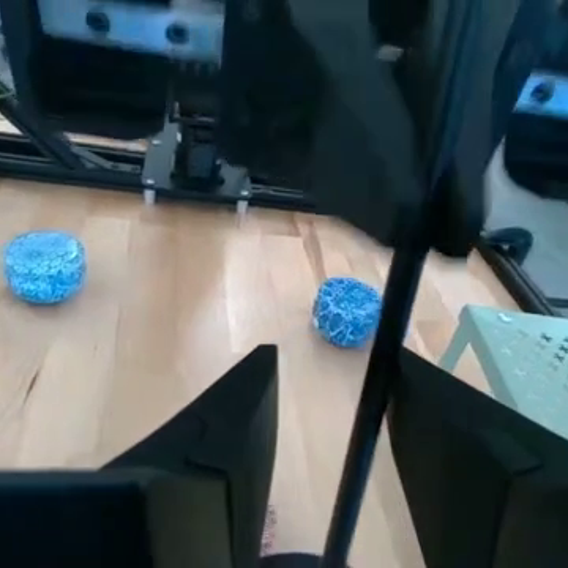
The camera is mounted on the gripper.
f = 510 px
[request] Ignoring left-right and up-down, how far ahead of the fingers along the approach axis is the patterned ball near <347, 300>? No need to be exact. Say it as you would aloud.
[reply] Three hundred nineteen millimetres
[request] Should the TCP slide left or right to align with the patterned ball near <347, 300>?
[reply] Right
